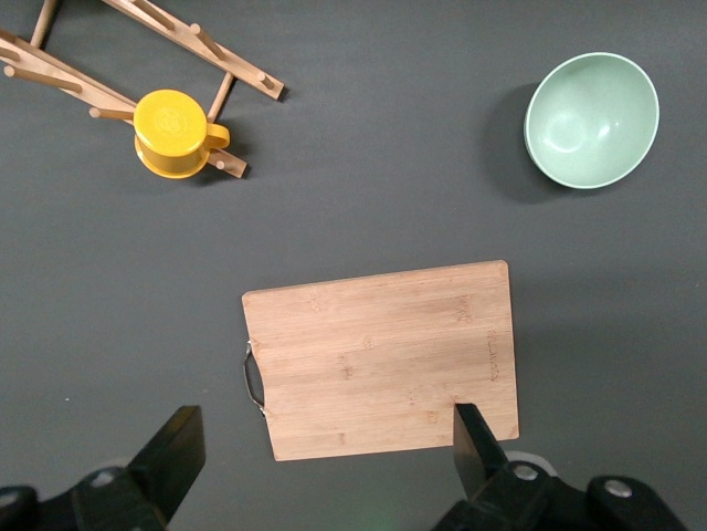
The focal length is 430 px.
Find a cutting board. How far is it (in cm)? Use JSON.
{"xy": [367, 360], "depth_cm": 54.5}
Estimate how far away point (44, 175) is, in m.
0.531
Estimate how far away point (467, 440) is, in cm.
13.0
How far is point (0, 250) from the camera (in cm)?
55.2
